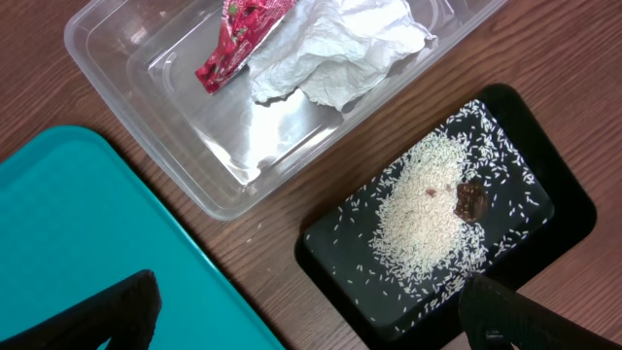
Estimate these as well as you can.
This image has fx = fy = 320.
Q: Could you work out how far sideways the hand has to go to line up with the brown scrap? Don't use digits.
A: Right by seven inches
Q: The red wrapper, left of the hand or right of it?
A: Left
Q: For a straight-on approach to the napkin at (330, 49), what lateral and vertical repositioning does the gripper need first? Don't use digits.
A: Right by one inch, up by two inches
Q: Along the approach axis only, how far from the fingertips to the black tray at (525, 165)? Don't use digits.
A: Ten inches
Q: gripper pushed 7 inches where it points... still short of the red wrapper? Yes or no?
A: Yes
Q: Where does the black tray sit laterally compared with the fingertips? Don't use digits.
A: Right by nine inches
